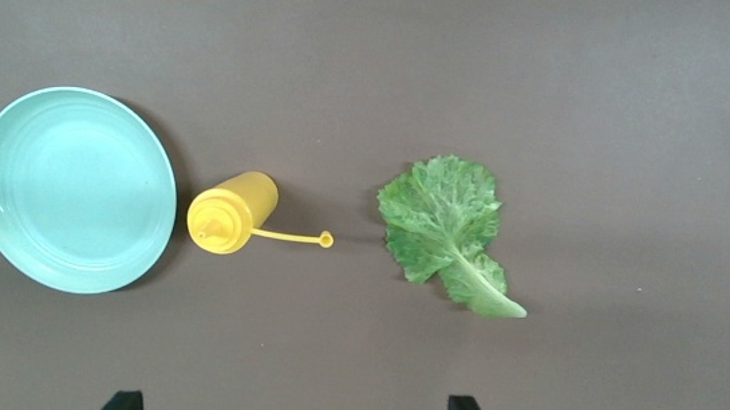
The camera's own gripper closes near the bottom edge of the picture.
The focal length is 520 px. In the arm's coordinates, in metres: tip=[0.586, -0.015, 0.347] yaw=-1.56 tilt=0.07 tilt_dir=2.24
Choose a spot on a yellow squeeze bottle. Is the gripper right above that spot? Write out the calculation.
Yellow squeeze bottle: pixel (228, 215)
Going straight down, the gripper lands at: (340, 220)
Offset right in the picture ≈ -0.072 m
Offset up in the picture ≈ 0.030 m
Picture right, in the arm's axes = (cos(yaw), sin(yaw)) = (cos(-1.56), sin(-1.56)) = (0.011, -1.000)
Picture up, in the arm's axes = (-sin(yaw), cos(yaw)) = (1.000, 0.011)
Move = offset right · picture right + offset up · picture up = -0.072 · (0.011, -1.000) + 0.030 · (1.000, 0.011) = (0.029, 0.072) m
Goal = tip + move = (0.586, -0.015) + (0.029, 0.072) = (0.615, 0.057) m
Length of the move = √(0.029² + 0.072²) = 0.078 m
Lined up (within 0.02 m)? 0.078 ≥ 0.02, so no
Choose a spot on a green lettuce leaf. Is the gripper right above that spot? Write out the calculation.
Green lettuce leaf: pixel (440, 208)
Going straight down, the gripper lands at: (340, 220)
Offset right in the picture ≈ 0.093 m
Offset up in the picture ≈ 0.014 m
Picture right, in the arm's axes = (cos(yaw), sin(yaw)) = (cos(-1.56), sin(-1.56)) = (0.011, -1.000)
Picture up, in the arm's axes = (-sin(yaw), cos(yaw)) = (1.000, 0.011)
Move = offset right · picture right + offset up · picture up = 0.093 · (0.011, -1.000) + 0.014 · (1.000, 0.011) = (0.015, -0.093) m
Goal = tip + move = (0.586, -0.015) + (0.015, -0.093) = (0.601, -0.108) m
Length of the move = √(0.015² + (-0.093)²) = 0.094 m
Lined up (within 0.02 m)? 0.094 ≥ 0.02, so no
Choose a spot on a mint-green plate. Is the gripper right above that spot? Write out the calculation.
Mint-green plate: pixel (73, 174)
Going straight down, the gripper lands at: (340, 220)
Offset right in the picture ≈ -0.263 m
Offset up in the picture ≈ 0.049 m
Picture right, in the arm's axes = (cos(yaw), sin(yaw)) = (cos(-1.56), sin(-1.56)) = (0.011, -1.000)
Picture up, in the arm's axes = (-sin(yaw), cos(yaw)) = (1.000, 0.011)
Move = offset right · picture right + offset up · picture up = -0.263 · (0.011, -1.000) + 0.049 · (1.000, 0.011) = (0.046, 0.264) m
Goal = tip + move = (0.586, -0.015) + (0.046, 0.264) = (0.632, 0.249) m
Length of the move = √(0.046² + 0.264²) = 0.268 m
Lined up (within 0.02 m)? 0.268 ≥ 0.02, so no
